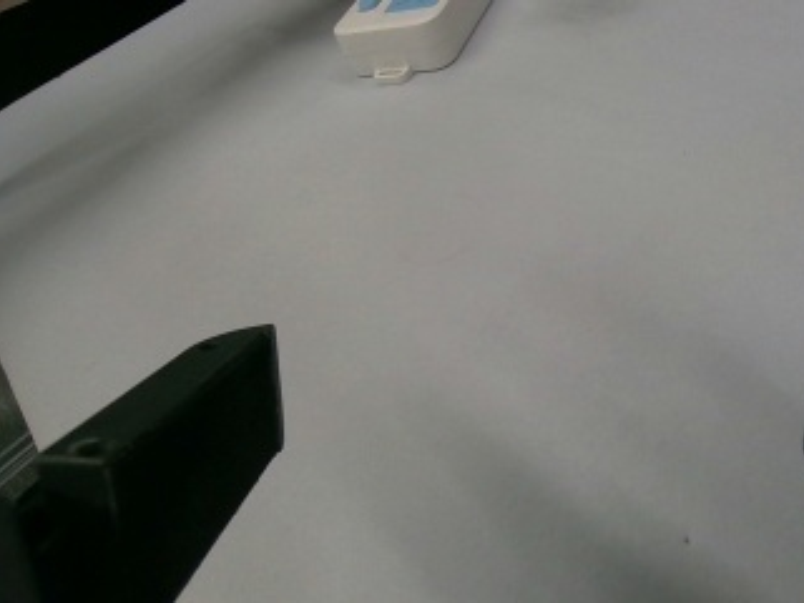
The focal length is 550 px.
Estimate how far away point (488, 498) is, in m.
0.154
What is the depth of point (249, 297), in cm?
23.4
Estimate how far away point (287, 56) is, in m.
0.375
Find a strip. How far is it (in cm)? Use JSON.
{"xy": [410, 36], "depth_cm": 29.1}
